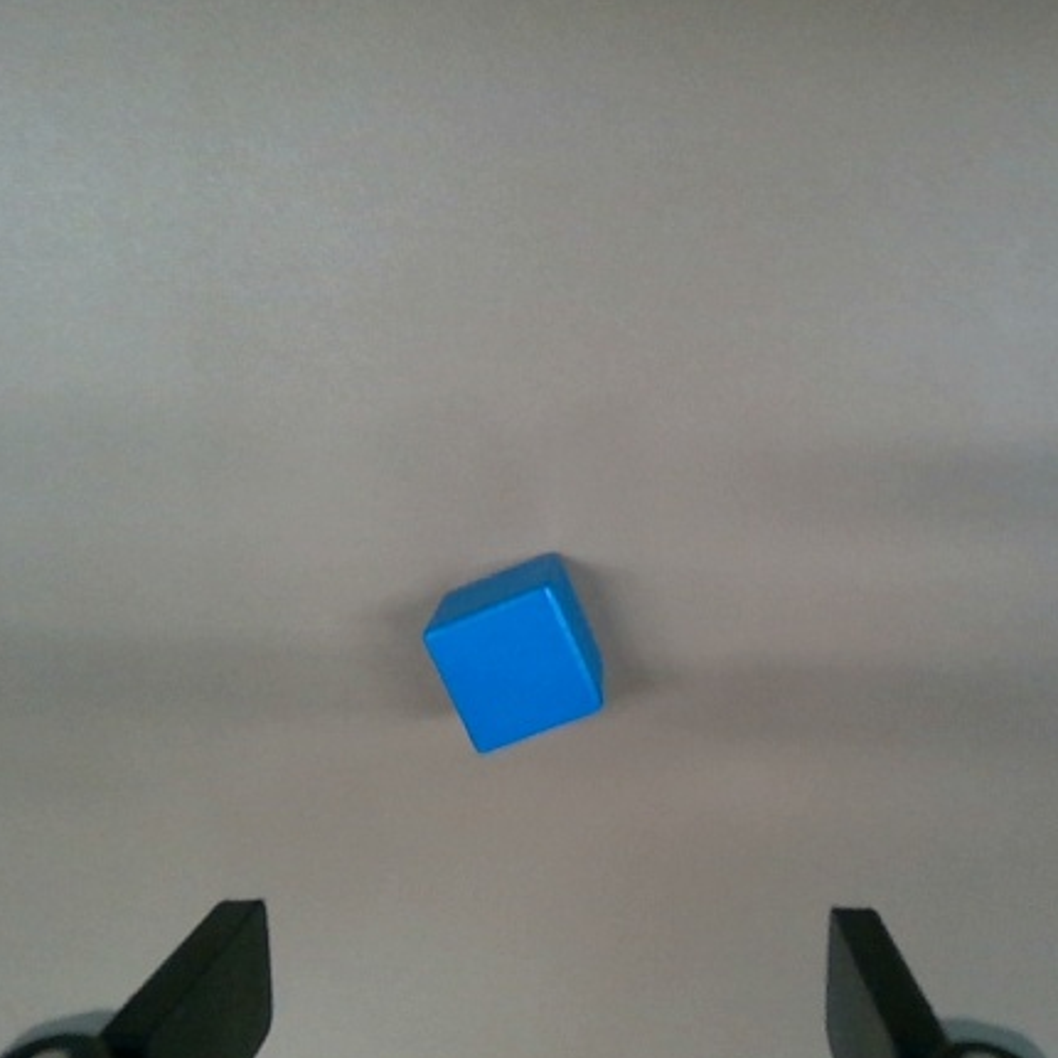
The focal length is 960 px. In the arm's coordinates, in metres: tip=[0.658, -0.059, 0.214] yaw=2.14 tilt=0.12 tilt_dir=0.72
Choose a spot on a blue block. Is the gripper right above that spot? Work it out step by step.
Blue block: pixel (517, 653)
Where the gripper would land: (576, 643)
Gap right in the image: about -0.020 m
Gap up in the image: about -0.003 m
Image right, in the arm's axes = (cos(yaw), sin(yaw)) = (cos(2.14), sin(2.14)) = (-0.539, 0.842)
Image up, in the arm's axes = (-sin(yaw), cos(yaw)) = (-0.842, -0.539)
Move = gap right * image right + gap up * image up = -0.020 * (-0.539, 0.842) + (-0.003) * (-0.842, -0.539) = (0.013, -0.015) m
Target = tip + move = (0.658, -0.059) + (0.013, -0.015) = (0.671, -0.074) m
Length of the move = sqrt(0.013^2 + (-0.015)^2) = 0.01985 m
Lined up (within 0.02 m)? 0.01985 < 0.02, so yes
